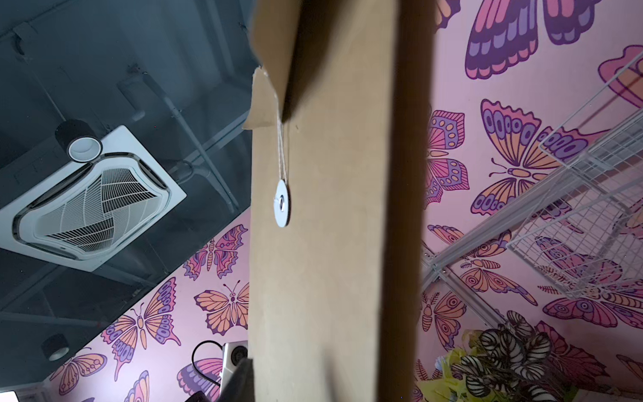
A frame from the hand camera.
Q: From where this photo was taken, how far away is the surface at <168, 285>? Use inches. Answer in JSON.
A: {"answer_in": 33.5}
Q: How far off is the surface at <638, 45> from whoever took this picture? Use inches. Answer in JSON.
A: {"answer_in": 12.7}
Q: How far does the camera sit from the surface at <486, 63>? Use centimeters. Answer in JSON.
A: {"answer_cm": 44.0}
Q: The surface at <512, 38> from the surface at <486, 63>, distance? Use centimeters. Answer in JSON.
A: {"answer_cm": 4.5}
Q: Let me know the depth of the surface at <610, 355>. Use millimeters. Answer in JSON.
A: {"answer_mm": 600}
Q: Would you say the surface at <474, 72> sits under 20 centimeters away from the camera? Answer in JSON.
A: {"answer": false}
